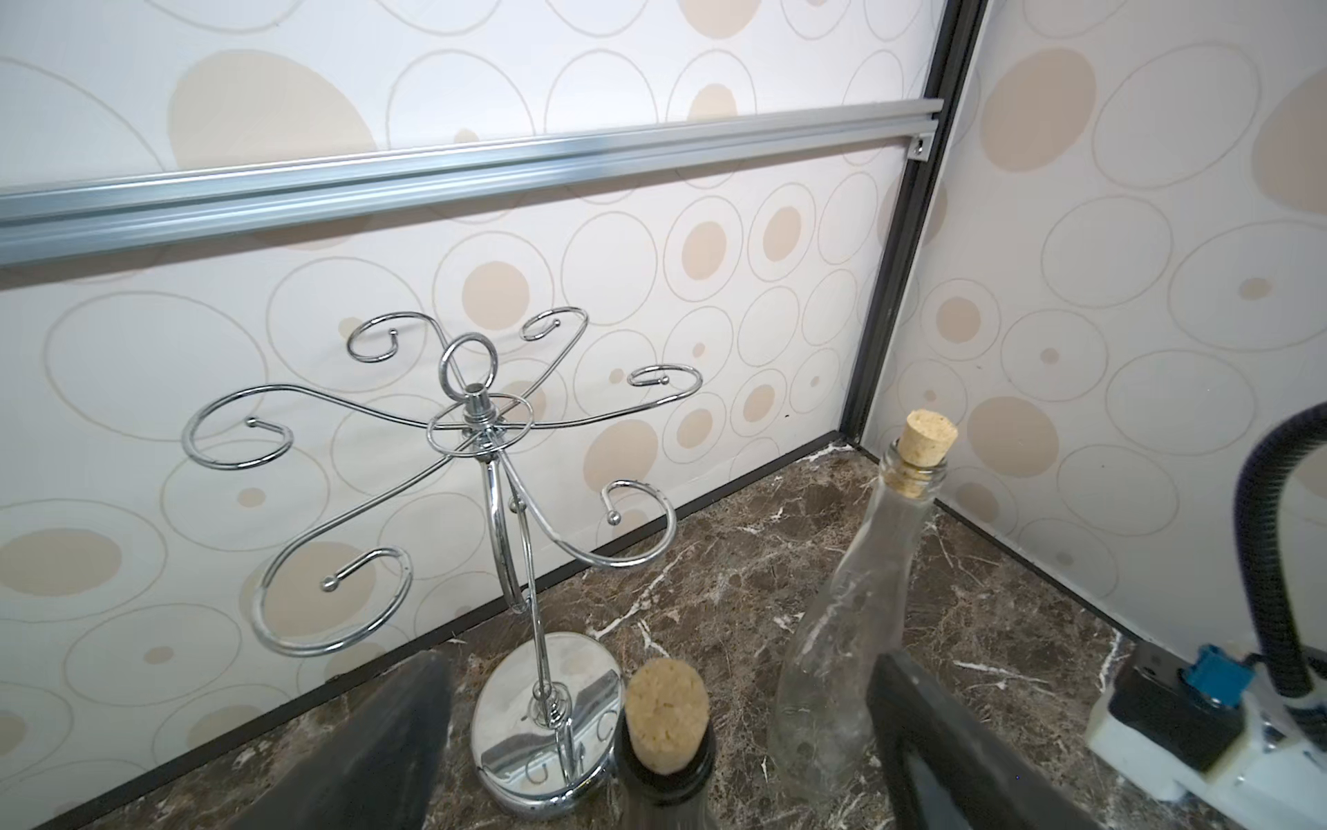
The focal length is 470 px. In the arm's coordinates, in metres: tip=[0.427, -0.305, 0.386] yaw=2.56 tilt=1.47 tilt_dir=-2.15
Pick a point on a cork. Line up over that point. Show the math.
Cork: pixel (666, 708)
Spot straight below the gripper: (660, 769)
Gap right in the picture ≈ 0.001 m
Gap up in the picture ≈ 0.011 m
Picture right, in the arm's axes = (cos(yaw), sin(yaw)) = (cos(2.56), sin(2.56)) = (-0.836, 0.549)
Picture up, in the arm's axes = (-sin(yaw), cos(yaw)) = (-0.549, -0.836)
Move = gap right × picture right + gap up × picture up = 0.001 × (-0.836, 0.549) + 0.011 × (-0.549, -0.836) = (-0.007, -0.009) m
New position = tip + move = (0.427, -0.305) + (-0.007, -0.009) = (0.420, -0.314) m
Distance to move = √((-0.007)² + (-0.009)²) = 0.011 m
Lined up before the move (within 0.02 m)? 0.011 < 0.02, so yes
